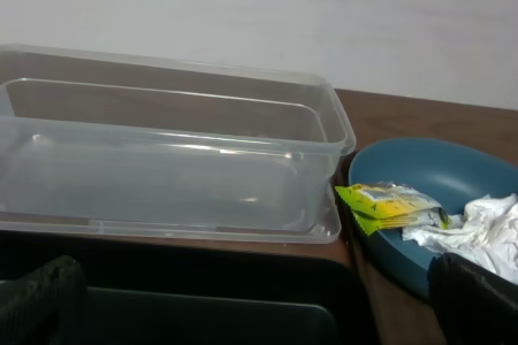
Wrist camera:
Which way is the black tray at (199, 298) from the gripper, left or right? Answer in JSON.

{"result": "left"}

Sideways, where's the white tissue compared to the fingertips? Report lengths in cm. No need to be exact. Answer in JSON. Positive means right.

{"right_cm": 21}

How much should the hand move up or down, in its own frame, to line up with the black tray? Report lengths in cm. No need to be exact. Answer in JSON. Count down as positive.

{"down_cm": 15}

